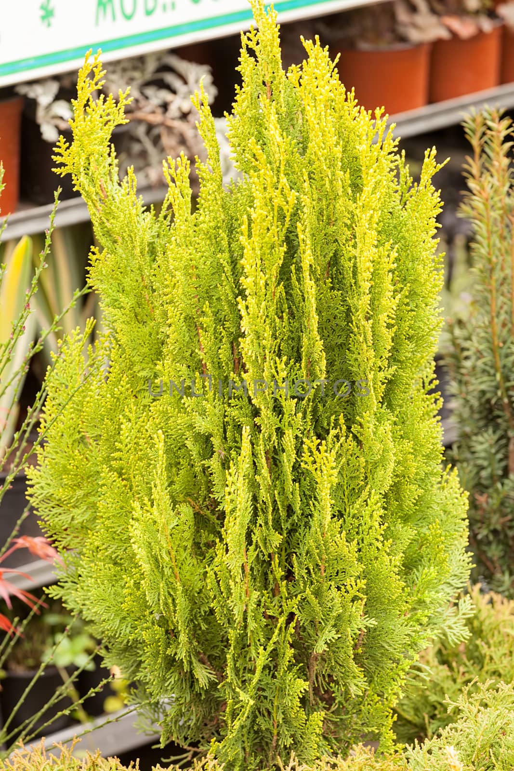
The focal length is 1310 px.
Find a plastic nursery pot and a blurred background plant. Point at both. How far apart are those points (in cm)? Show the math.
Plastic nursery pot: pixel (387, 75), depth: about 180.6 cm
Blurred background plant: pixel (145, 113), depth: about 161.5 cm
Offset across the image: about 33.0 cm
Depth offset = 180.6 - 161.5 = 19.1 cm
Distance = sqrt(offset across the image^2 + depth offset^2) = sqrt(33.0^2 + 19.1^2) = 38.1 cm
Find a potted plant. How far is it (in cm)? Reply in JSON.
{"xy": [278, 466], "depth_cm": 113.0}
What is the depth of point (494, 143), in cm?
146.4
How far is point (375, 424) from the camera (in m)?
1.135
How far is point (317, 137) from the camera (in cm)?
109.2
